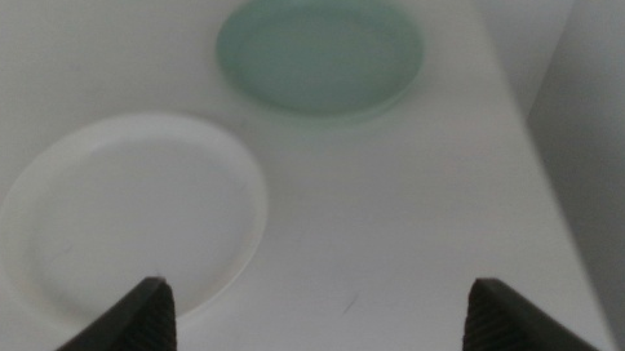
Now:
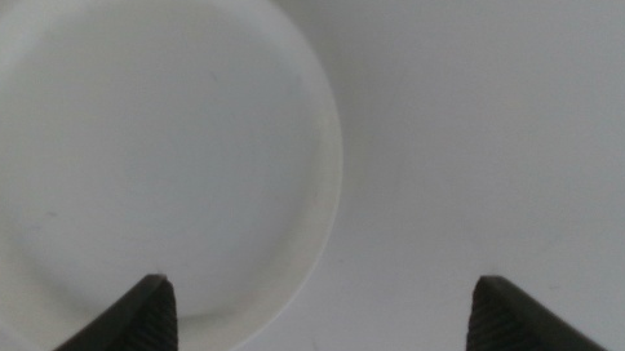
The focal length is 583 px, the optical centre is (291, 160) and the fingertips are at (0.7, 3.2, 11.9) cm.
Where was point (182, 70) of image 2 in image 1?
[176, 175]
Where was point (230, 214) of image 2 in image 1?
[193, 254]
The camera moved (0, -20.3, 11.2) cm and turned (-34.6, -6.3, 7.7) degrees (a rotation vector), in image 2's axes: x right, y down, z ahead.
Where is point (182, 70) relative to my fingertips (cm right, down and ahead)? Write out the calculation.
Match in image 1: (176, 175)
Lens distortion: small
With the camera's turn undone = (176, 175) rotated by (34.6, 6.3, -7.7) degrees = (205, -201)
Parallax in y = -201 - 70 = -271 px
Pixels from centre = -201 - 160 = -361 px
Depth = (focal length × move down - pixels from centre × move ahead) / parallax = (583 × (-20.3) - (-361) × 11.2) / (-271) = (-11834.9 - (-4043.2)) / (-271) = -7791.7 / (-271) = 28.8 cm
Right of the camera = (x - centre x) × depth / focal length = (182 - 291) × 28.8 / 583 = -5.4 cm
Down from the camera = (y - centre y) × depth / focal length = (70 - 160) × 28.8 / 583 = -4.4 cm
From the fingertips = (right, down, depth) - fingertips = (-5.4, -4.4, 28.8) - (0.7, 3.2, 11.9) = (-6.1, -7.6, 16.9) cm
Would closing now pinch that exact spot? no
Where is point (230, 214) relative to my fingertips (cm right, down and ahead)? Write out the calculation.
Match in image 1: (193, 254)
Lens distortion: small
With the camera's turn undone = (193, 254) rotated by (34.6, 6.3, -7.7) degrees = (243, -106)
Parallax in y = -106 - 214 = -320 px
Pixels from centre = -106 - 160 = -266 px
Depth = (focal length × move down - pixels from centre × move ahead) / parallax = (583 × (-20.3) - (-266) × 11.2) / (-320) = (-11834.9 - (-2979.2)) / (-320) = -8855.7 / (-320) = 27.7 cm
Right of the camera = (x - centre x) × depth / focal length = (230 - 291) × 27.7 / 583 = -2.9 cm
Down from the camera = (y - centre y) × depth / focal length = (214 - 160) × 27.7 / 583 = 2.6 cm
From the fingertips = (right, down, depth) - fingertips = (-2.9, 2.6, 27.7) - (0.7, 3.2, 11.9) = (-3.6, -0.6, 15.8) cm
Would closing now pinch that exact spot? no
